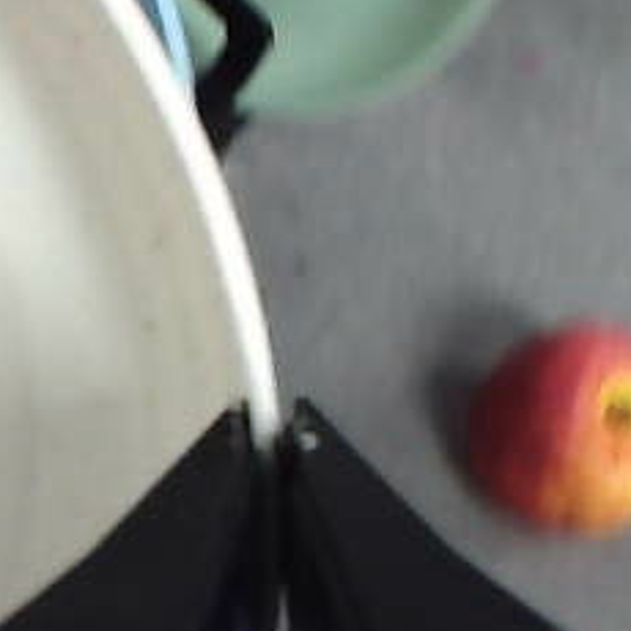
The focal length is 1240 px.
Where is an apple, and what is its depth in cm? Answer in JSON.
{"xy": [580, 426], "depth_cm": 41.7}
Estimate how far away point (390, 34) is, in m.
0.44
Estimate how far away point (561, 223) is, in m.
0.53
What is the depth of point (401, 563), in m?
0.09
